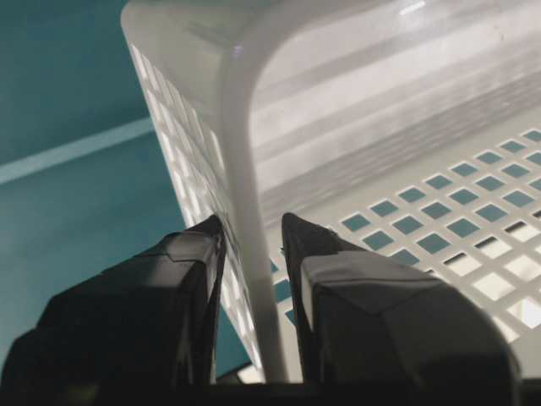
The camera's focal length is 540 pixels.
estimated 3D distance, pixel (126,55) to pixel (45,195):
13cm
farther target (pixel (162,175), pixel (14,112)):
pixel (162,175)
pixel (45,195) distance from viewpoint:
43cm
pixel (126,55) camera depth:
42cm
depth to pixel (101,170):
45cm
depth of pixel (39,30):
39cm
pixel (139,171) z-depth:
46cm
